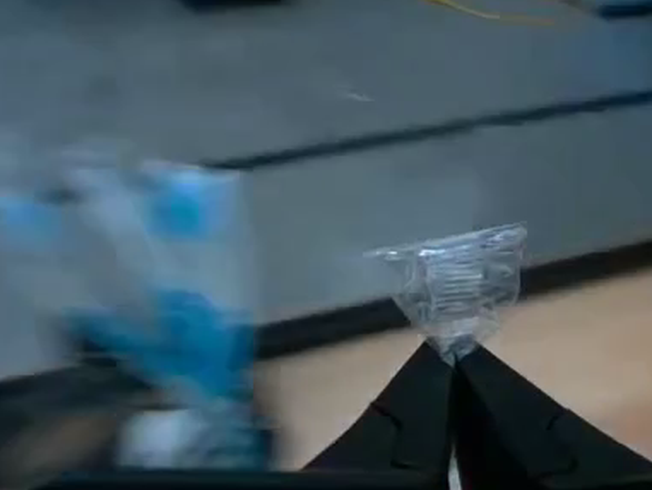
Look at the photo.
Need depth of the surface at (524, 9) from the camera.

255.4 cm

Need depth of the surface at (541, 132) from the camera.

193.3 cm

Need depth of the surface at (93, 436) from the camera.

28.9 cm

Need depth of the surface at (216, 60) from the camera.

229.2 cm

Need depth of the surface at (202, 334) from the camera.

27.3 cm

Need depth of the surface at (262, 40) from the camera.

239.3 cm

